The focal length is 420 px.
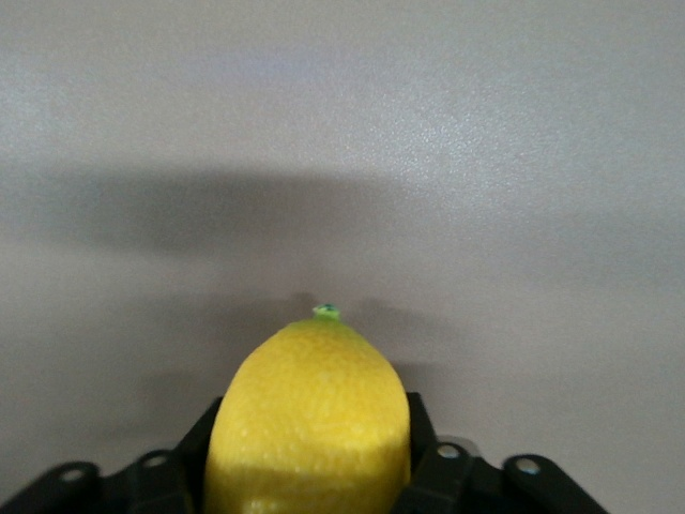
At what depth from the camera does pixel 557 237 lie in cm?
16.2

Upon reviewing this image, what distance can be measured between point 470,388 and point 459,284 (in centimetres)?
4.6

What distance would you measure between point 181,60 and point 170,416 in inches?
5.60

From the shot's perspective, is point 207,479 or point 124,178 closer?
point 207,479

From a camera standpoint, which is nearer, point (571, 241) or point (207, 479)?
point (207, 479)

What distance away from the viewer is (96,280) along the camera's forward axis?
0.538 feet

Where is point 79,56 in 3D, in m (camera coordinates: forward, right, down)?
(0.149, -0.096, -0.073)

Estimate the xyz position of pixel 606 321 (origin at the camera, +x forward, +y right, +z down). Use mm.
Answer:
(169, 107, 26)

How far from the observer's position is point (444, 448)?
0.114 meters

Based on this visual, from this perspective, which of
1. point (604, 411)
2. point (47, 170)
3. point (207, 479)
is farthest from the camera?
point (604, 411)

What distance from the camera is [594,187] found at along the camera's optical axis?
0.159 metres

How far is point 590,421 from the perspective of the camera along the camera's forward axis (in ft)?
0.581

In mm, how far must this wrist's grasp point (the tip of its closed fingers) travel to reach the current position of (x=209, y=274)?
69

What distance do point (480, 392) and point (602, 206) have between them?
0.089 meters

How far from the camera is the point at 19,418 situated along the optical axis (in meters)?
0.175

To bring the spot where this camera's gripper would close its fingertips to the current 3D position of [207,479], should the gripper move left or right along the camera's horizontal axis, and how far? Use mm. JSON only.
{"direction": "left", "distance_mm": 25}

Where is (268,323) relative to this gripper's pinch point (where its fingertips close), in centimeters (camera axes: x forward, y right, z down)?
(0.4, -2.0, -3.3)

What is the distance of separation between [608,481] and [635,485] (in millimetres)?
12

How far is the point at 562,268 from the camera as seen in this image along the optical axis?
16.4 centimetres

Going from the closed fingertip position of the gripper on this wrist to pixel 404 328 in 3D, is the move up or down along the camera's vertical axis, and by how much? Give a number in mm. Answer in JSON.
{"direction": "up", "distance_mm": 31}

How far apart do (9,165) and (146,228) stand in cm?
5.6

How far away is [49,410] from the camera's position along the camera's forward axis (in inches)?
6.87

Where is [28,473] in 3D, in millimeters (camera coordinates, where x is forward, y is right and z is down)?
(180, -139, 94)

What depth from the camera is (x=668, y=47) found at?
0.149m

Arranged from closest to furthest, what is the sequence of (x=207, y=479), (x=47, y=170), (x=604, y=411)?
(x=207, y=479)
(x=47, y=170)
(x=604, y=411)

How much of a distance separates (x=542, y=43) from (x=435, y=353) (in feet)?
0.408

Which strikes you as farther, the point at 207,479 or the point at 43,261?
the point at 43,261
